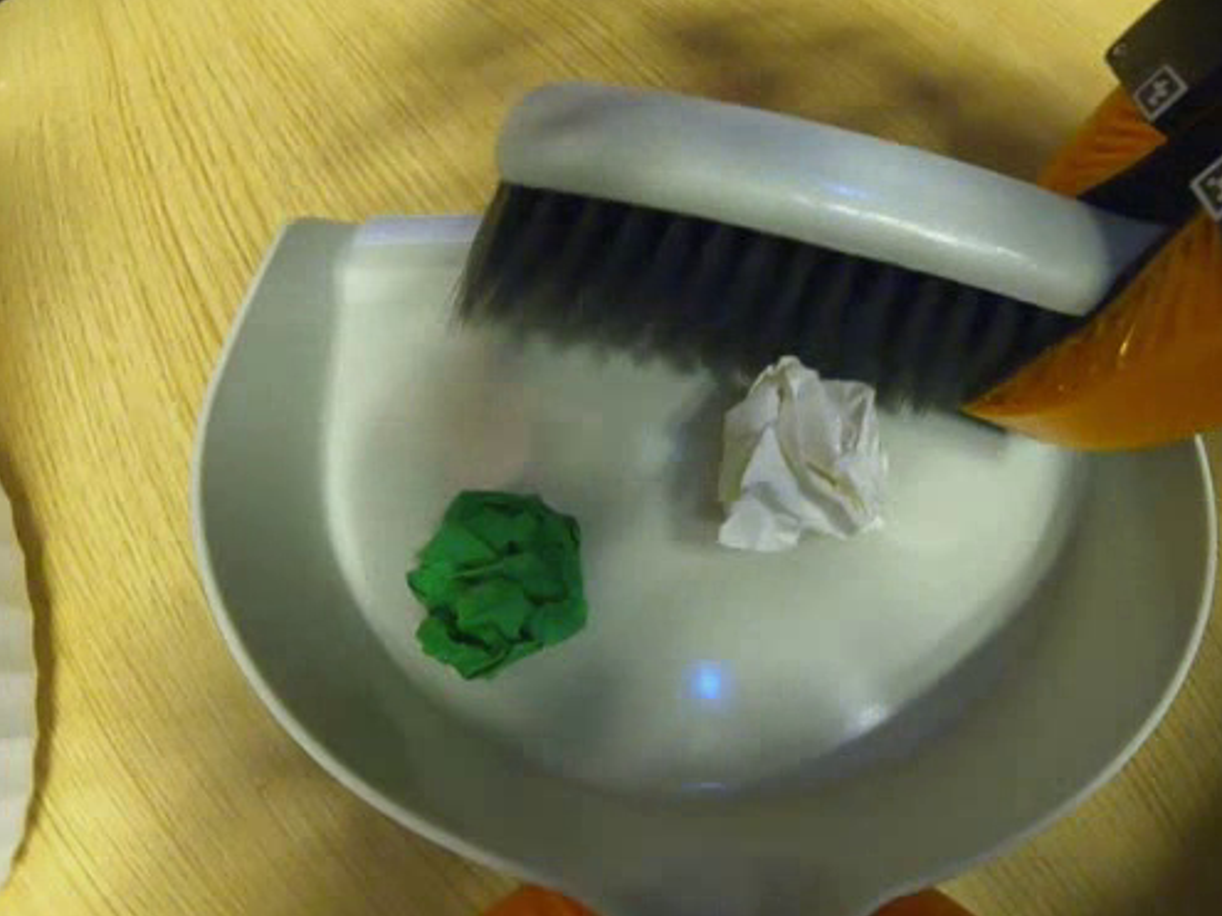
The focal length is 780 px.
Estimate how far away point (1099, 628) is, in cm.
15.3
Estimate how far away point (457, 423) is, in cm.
16.2
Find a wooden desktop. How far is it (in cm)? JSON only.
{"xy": [176, 102], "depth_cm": 18.8}
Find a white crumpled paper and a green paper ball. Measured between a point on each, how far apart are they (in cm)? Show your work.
White crumpled paper: pixel (803, 458), depth ≈ 15.8 cm
Green paper ball: pixel (497, 583), depth ≈ 14.9 cm
Offset across the image ≈ 6.7 cm
Depth offset = 15.8 - 14.9 = 0.9 cm
Total distance = √(offset across the image² + depth offset²) = √(6.7² + 0.9²) = 6.8 cm
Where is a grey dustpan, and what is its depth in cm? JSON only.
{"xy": [1119, 618], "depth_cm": 15.1}
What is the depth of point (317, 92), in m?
0.198
